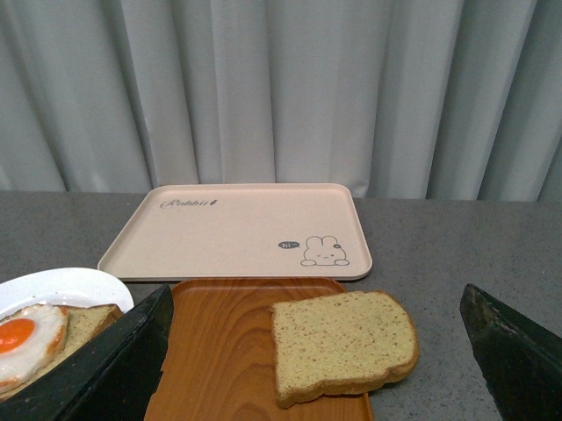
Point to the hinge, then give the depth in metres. I can't find the hinge in this picture.
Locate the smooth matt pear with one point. There isn't a smooth matt pear in this view.
Find the plain speckled tan-brown bread slice and give the pixel. (342,343)
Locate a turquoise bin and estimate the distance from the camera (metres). I can't find the turquoise bin in this picture.
Along the viewing direction, how far away is point (170,406)? Tell me briefly. Somewhere near 0.319 meters.
